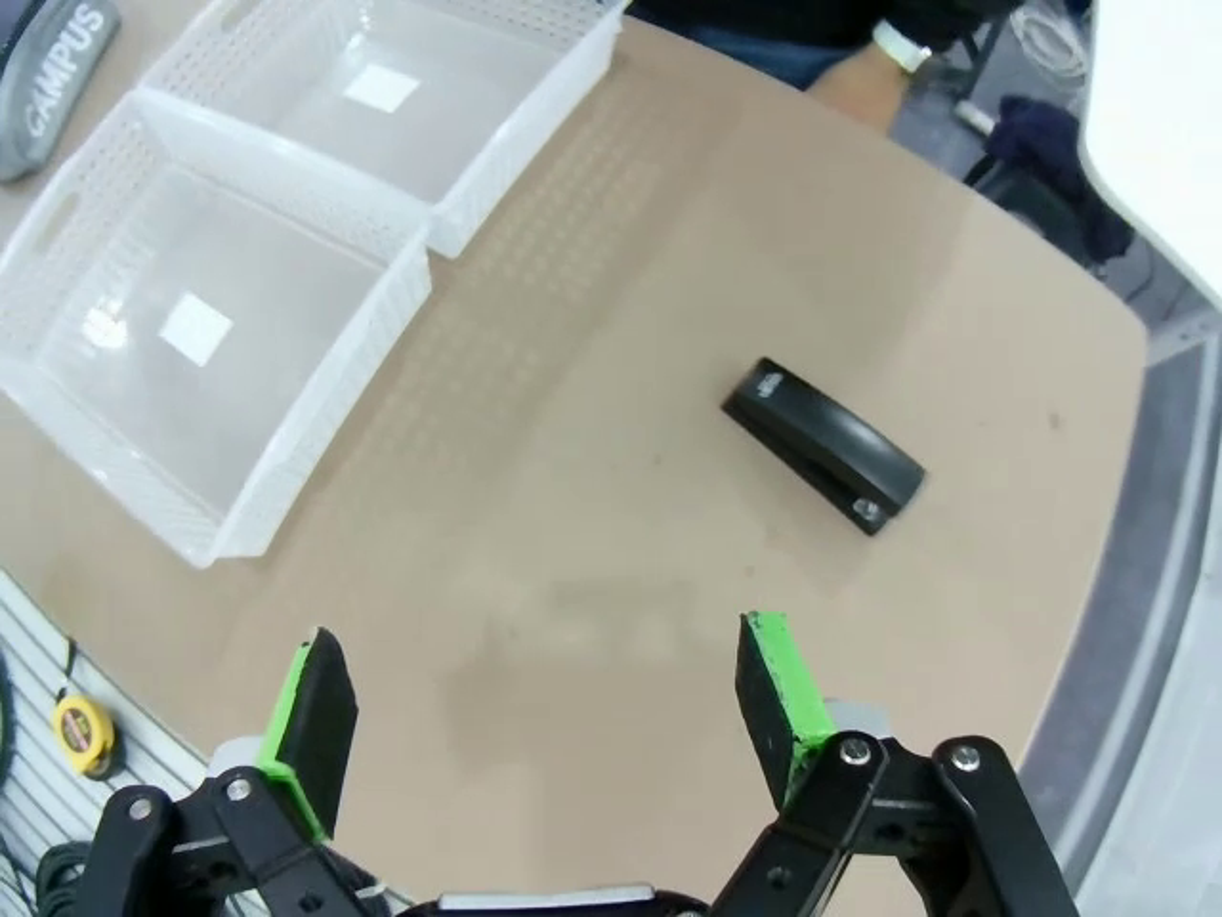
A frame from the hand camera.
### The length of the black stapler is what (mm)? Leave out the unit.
107

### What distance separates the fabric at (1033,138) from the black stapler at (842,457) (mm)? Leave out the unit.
1074

